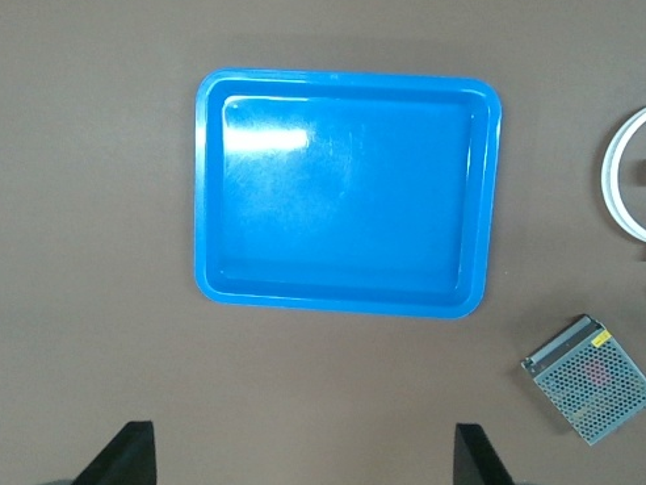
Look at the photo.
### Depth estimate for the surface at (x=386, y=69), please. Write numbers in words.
fifty-eight centimetres

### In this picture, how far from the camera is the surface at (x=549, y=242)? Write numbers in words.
fifty-nine centimetres

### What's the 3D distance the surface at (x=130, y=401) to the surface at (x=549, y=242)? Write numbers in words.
fifty-six centimetres

